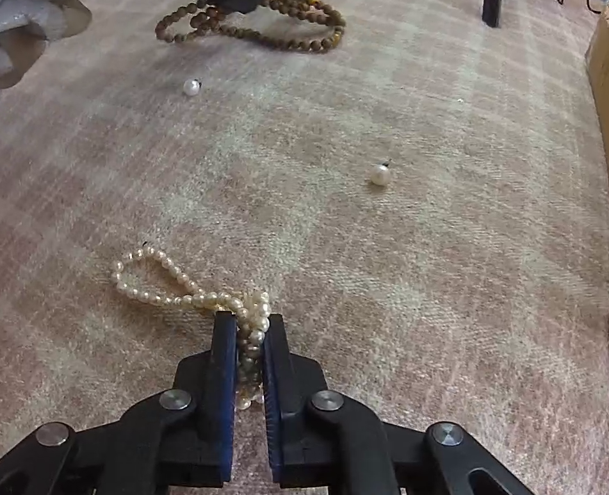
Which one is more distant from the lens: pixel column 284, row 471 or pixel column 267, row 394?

pixel column 267, row 394

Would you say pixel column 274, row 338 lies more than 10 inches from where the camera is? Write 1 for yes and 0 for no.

0

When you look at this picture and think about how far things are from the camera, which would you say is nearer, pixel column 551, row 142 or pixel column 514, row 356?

pixel column 514, row 356

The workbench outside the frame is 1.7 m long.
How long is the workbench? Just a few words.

1.7 m

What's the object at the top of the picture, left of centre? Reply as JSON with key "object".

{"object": "brown bead strand"}

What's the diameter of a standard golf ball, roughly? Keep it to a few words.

About 43 mm

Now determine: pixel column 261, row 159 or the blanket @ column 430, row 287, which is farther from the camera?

pixel column 261, row 159

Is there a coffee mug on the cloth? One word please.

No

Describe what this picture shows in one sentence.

A black two-fingered gripper holds a string of pearl-like beads over a plaid cloth, with two loose pearl-like pieces and a brown bead strand further back.

